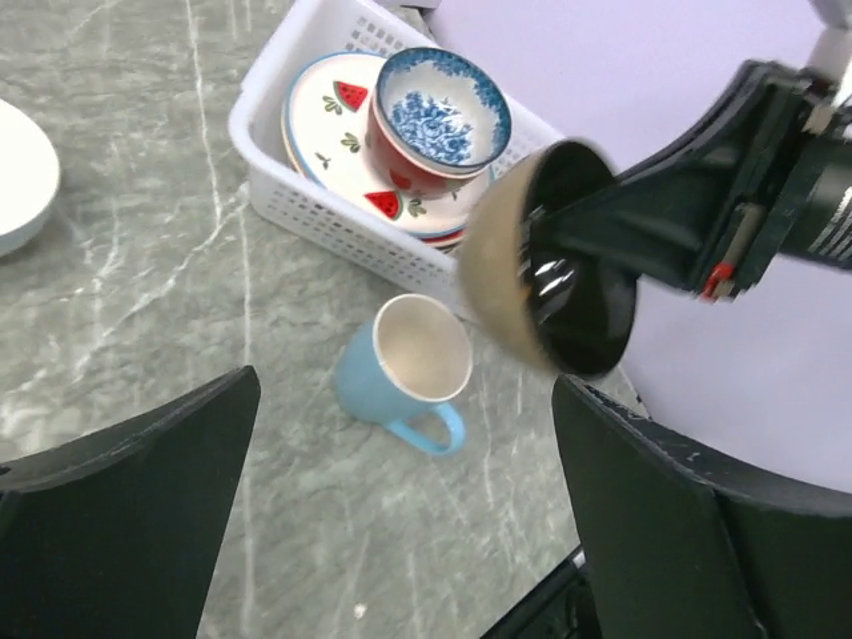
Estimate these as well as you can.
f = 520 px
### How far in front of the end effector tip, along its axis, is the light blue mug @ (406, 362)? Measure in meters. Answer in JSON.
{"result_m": 0.17}

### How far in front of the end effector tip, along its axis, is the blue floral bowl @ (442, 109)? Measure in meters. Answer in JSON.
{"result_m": 0.37}

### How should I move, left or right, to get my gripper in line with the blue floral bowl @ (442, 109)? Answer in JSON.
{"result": "right"}

